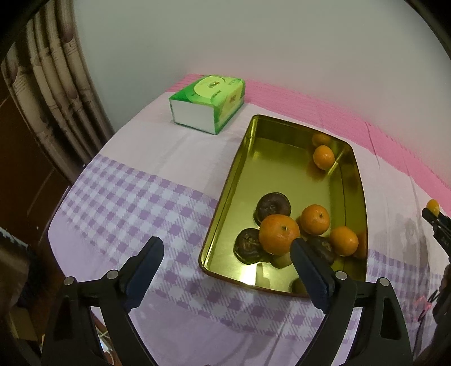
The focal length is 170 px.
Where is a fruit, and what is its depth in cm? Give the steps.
Position in the image: (279, 230)
Edge pixels: (265, 250), (289, 216)
Size in pixels = √((289 − 265)² + (250 − 216)²) = 42 px
True size ≈ 3.8 cm
Depth = focal length × true size ÷ size in pixels = 170 × 3.8 ÷ 42 = 15.4 cm
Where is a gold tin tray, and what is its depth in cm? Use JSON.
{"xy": [273, 159], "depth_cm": 25.9}
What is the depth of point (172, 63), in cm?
44.4
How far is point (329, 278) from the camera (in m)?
0.064
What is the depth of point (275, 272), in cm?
17.3
